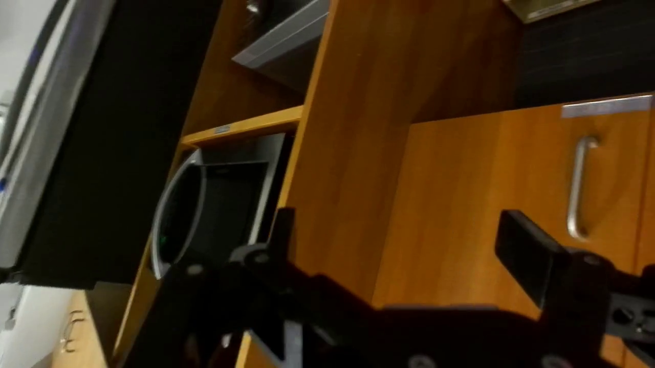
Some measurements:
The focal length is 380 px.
Prompt: What distance is the cabinet door at (451, 214) from the camera at? (Unit: centimeters) No need to be exact. Write numbers in words.
Response: fifty centimetres

Prompt: What distance is the spot at pixel (523, 87) from the camera at? (Unit: centimeters) No need to be exact. Write numbers in words.
Response: seventy-nine centimetres

Prompt: What distance is the spot at pixel (429, 244) from the camera at? (Unit: centimeters) No need to be exact. Write numbers in words.
Response: fifty-one centimetres

